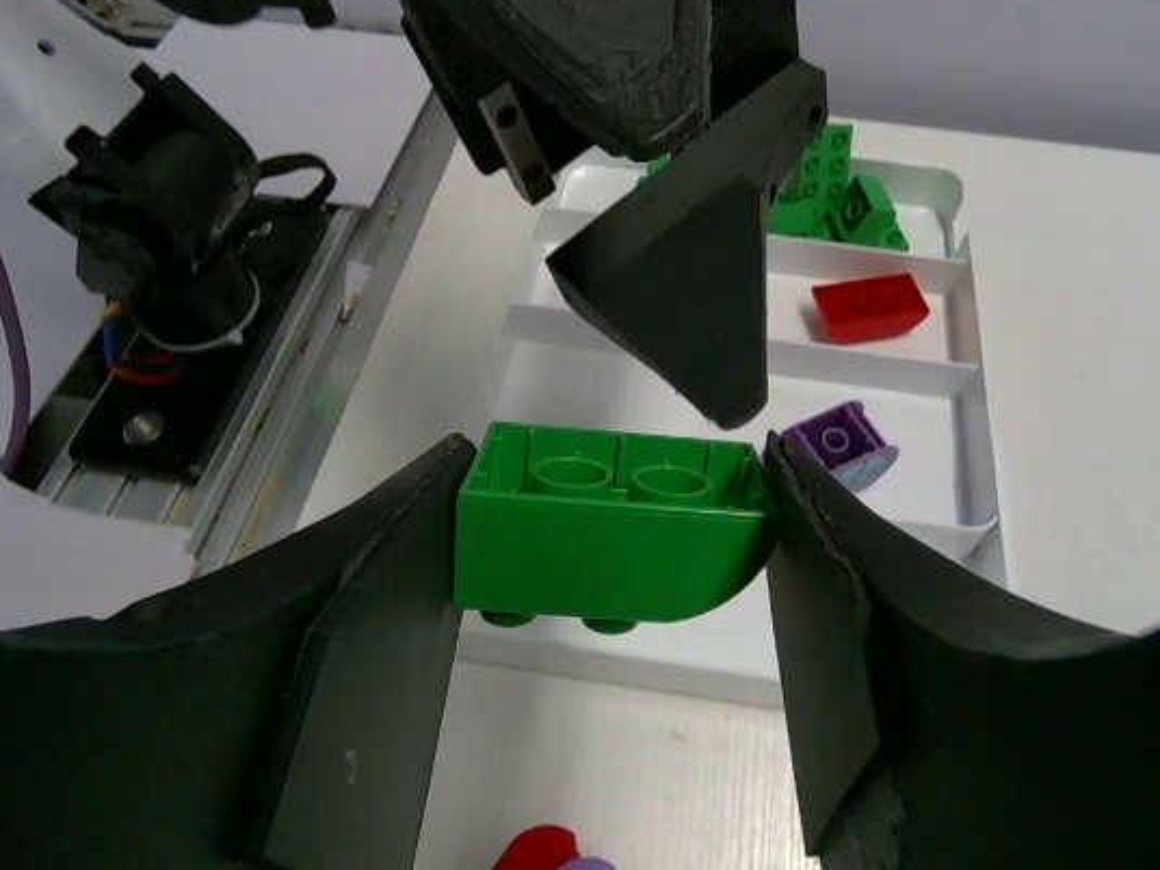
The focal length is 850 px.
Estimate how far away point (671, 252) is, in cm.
21.8
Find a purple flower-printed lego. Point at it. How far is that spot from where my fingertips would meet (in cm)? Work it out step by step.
Where the fingertips would meet: at (622, 457), depth ≈ 14.9 cm
Purple flower-printed lego: at (842, 438), depth ≈ 42.0 cm
Forward = object depth - fingertip depth = 42.0 - 14.9 = 27.1 cm
Right of the fingertips ≈ 9.7 cm
Down from the fingertips ≈ 2.1 cm
Total distance = sqrt(forward^2 + right^2 + down^2) = sqrt(27.1^2 + 9.7^2 + 2.1^2) = 28.9 cm
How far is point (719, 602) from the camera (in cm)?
12.7
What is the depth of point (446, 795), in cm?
35.7
